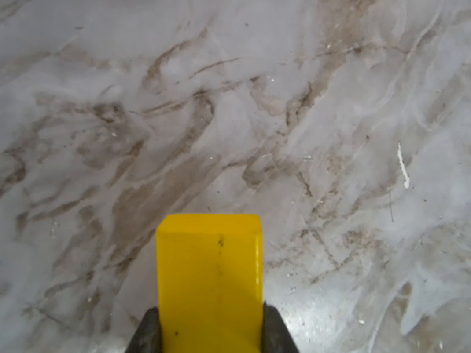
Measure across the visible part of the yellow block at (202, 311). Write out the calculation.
Actual size ≈ 2.8 cm
Edges: (159, 312), (262, 311)
Apparent size = √((262 − 159)² + (312 − 311)²) = 103 px
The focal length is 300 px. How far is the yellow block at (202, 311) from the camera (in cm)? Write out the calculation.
Depth = focal length × actual size ÷ apparent size = 300 × 2.8 ÷ 103 = 8.2 cm
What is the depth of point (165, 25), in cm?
11.4
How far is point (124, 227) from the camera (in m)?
0.111
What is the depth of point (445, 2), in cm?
13.4
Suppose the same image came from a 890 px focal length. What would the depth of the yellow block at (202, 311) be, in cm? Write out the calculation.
Depth = focal length × actual size ÷ apparent size = 890 × 2.8 ÷ 103 = 24.2 cm
